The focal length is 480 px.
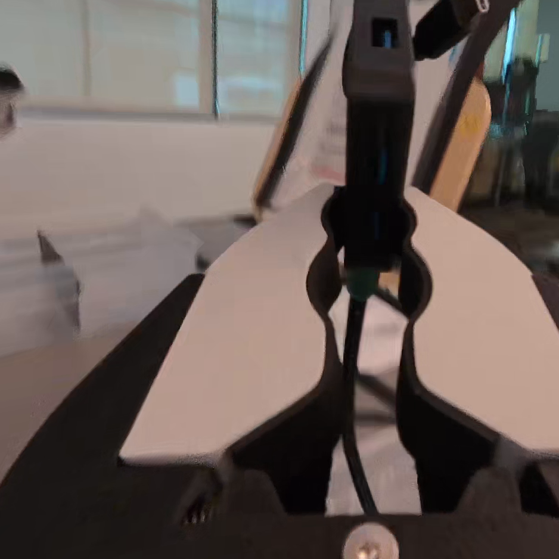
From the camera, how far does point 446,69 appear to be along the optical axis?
17.75 inches

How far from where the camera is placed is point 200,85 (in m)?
3.327

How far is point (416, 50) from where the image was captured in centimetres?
11.6

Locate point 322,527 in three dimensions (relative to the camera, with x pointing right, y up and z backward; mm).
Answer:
(6, -26, -56)

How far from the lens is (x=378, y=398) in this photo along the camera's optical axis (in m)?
0.517

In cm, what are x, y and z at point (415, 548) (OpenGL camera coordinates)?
(1.5, -2.8, -5.3)

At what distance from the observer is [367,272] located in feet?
0.405

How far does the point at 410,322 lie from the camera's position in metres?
0.083

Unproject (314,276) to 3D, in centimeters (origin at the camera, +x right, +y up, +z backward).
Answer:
(0.9, 0.1, -9.7)

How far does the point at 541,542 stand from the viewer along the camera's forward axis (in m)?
0.050

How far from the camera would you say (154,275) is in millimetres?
655

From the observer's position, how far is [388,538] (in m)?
0.054
